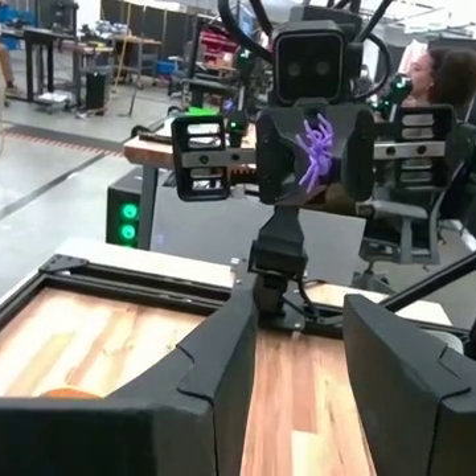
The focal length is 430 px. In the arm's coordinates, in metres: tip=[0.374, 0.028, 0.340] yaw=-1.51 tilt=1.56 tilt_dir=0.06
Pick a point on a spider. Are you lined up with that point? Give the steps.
Spider: at (311, 150)
Where the gripper would land if it went straight down: below the image
Gap right in the image ≈ 0.010 m
Gap up in the image ≈ 0.134 m
Image right, in the arm's axes = (cos(yaw), sin(yaw)) = (cos(-1.51), sin(-1.51)) = (0.061, -0.998)
Image up, in the arm's axes = (-sin(yaw), cos(yaw)) = (0.998, 0.061)
Move = gap right · image right + gap up · image up = 0.010 · (0.061, -0.998) + 0.134 · (0.998, 0.061) = (0.134, -0.002) m
New position = tip + move = (0.374, 0.028) + (0.134, -0.002) = (0.508, 0.026) m
Distance to move = √(0.134² + (-0.002)²) = 0.134 m
Lined up (within 0.02 m)? 0.134 ≥ 0.02, so no
